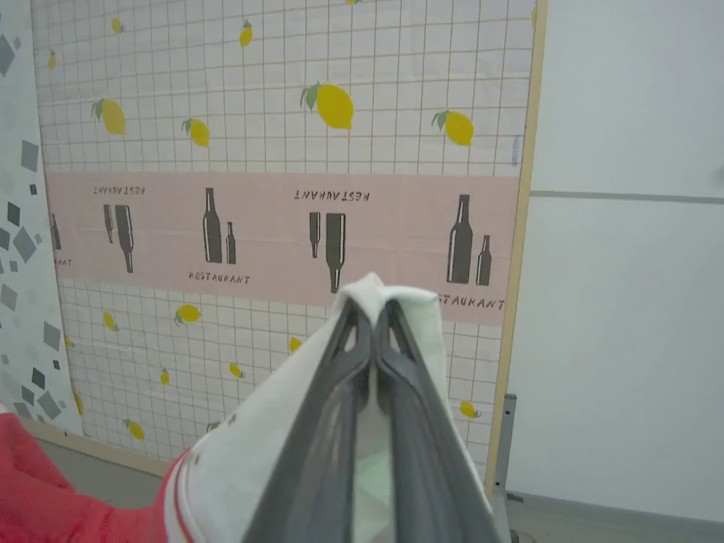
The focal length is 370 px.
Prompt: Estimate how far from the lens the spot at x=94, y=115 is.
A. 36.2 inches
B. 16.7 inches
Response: A

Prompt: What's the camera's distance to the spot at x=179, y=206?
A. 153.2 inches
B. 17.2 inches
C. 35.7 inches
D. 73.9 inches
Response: C

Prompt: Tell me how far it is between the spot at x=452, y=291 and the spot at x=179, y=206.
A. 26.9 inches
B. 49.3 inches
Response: A

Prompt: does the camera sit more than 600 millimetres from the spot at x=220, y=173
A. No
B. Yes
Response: B

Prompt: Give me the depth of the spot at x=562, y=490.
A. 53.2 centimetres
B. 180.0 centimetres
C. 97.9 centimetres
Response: C

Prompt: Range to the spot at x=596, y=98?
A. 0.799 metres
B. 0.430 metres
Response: A

